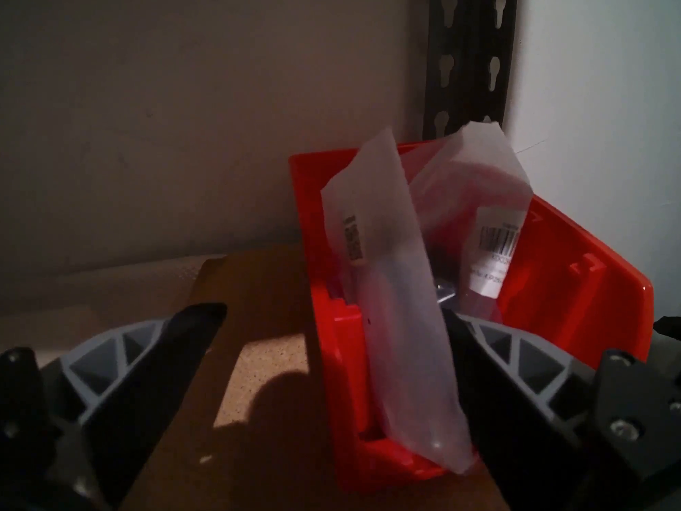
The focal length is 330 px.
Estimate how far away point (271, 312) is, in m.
0.19
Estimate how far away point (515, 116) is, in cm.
25.8
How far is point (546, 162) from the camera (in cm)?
28.7
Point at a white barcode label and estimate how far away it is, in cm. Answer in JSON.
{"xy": [492, 243], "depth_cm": 11.4}
